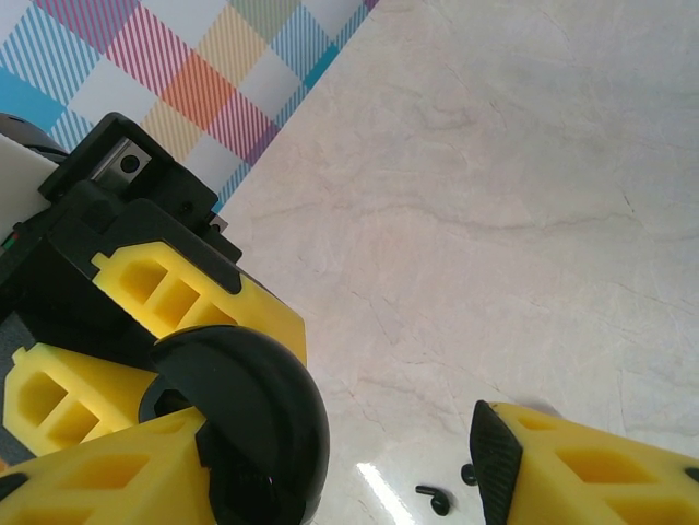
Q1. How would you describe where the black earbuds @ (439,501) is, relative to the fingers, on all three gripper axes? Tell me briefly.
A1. That's 7.6 cm right, 25.5 cm down and 15.9 cm forward.

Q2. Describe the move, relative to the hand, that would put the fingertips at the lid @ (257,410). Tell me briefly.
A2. Looks like 1.8 cm left, 1.2 cm up and 0.8 cm back.

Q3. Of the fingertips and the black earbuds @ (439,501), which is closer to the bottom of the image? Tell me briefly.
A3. The black earbuds @ (439,501) is closer to the bottom edge than the fingertips.

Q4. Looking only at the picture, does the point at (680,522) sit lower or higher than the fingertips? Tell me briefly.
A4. The point at (680,522) is lower in the picture.

